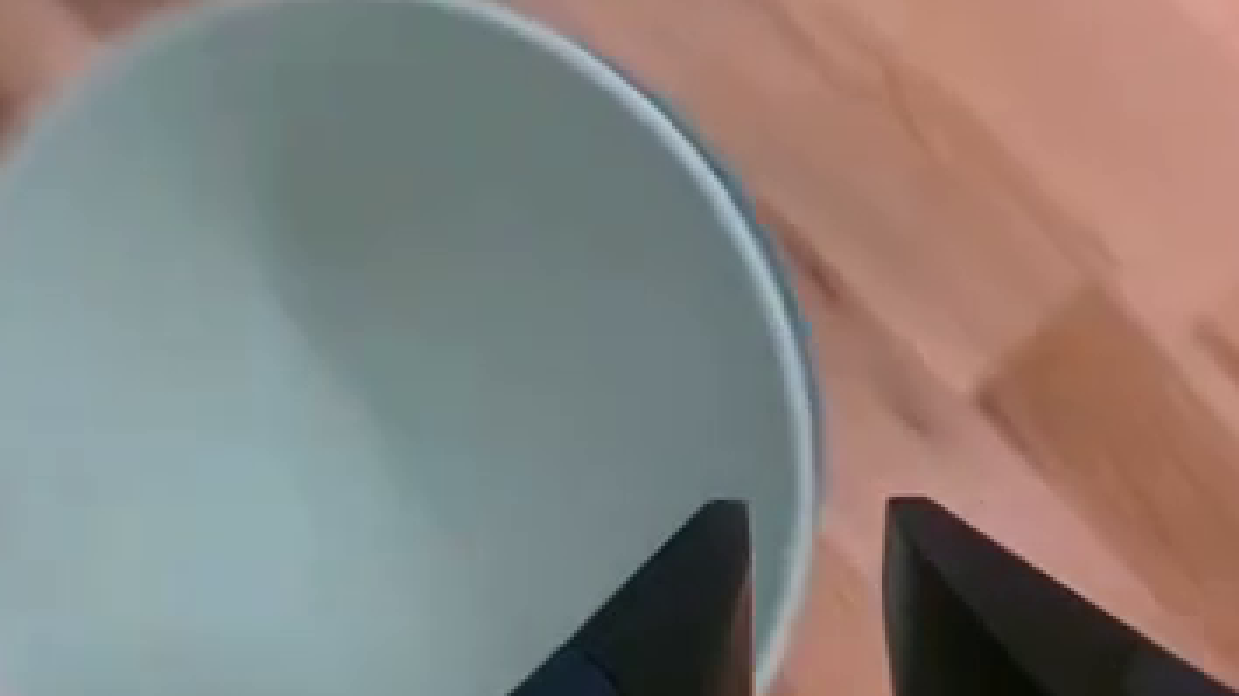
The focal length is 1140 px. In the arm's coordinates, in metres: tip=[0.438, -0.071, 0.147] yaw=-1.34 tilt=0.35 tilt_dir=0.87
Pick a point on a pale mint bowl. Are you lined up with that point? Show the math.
Pale mint bowl: at (369, 354)
Where the gripper would land: (912, 380)
Offset right in the picture ≈ -0.110 m
Offset up in the picture ≈ 0.006 m
Picture right, in the arm's axes = (cos(yaw), sin(yaw)) = (cos(-1.34), sin(-1.34)) = (0.229, -0.973)
Picture up, in the arm's axes = (-sin(yaw), cos(yaw)) = (0.973, 0.229)
Move = offset right × picture right + offset up × picture up = -0.110 × (0.229, -0.973) + 0.006 × (0.973, 0.229) = (-0.019, 0.108) m
New position = tip + move = (0.438, -0.071) + (-0.019, 0.108) = (0.419, 0.037) m
Distance to move = √((-0.019)² + 0.108²) = 0.110 m
Lined up (within 0.02 m)? 0.110 ≥ 0.02, so no
